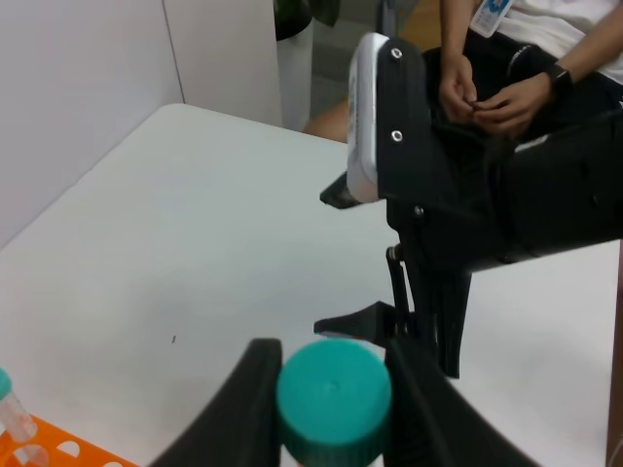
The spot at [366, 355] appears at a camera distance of 0.10 m.
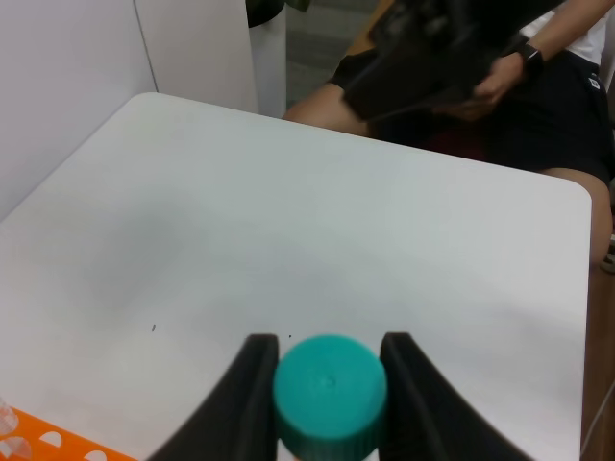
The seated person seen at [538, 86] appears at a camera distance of 0.92 m.
